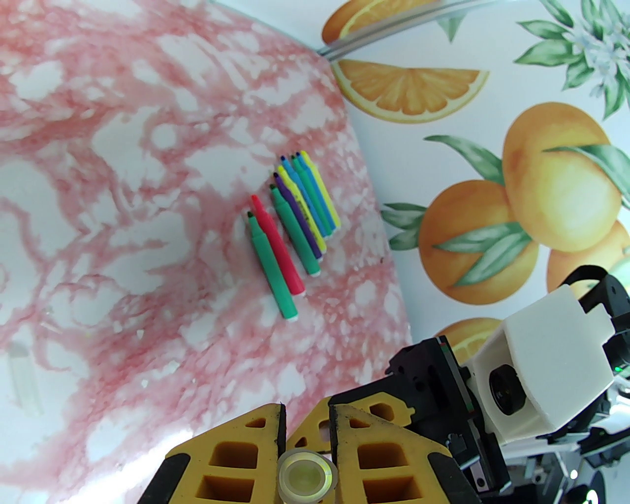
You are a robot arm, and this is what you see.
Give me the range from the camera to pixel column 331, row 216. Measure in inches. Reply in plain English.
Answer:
The z-distance from the camera to pixel column 331, row 216 is 18.0 in.
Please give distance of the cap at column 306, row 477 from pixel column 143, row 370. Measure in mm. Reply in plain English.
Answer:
As the crow flies, the cap at column 306, row 477 to pixel column 143, row 370 is 189 mm.
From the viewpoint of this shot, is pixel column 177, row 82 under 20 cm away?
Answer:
no
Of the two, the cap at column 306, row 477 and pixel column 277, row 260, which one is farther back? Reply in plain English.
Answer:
Checking the cap at column 306, row 477 against pixel column 277, row 260, the farther from the camera turns out to be pixel column 277, row 260.
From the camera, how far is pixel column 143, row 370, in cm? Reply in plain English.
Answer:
The distance from the camera to pixel column 143, row 370 is 20.8 cm.
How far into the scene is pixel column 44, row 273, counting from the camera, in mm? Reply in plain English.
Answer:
The distance between the lens and pixel column 44, row 273 is 160 mm.
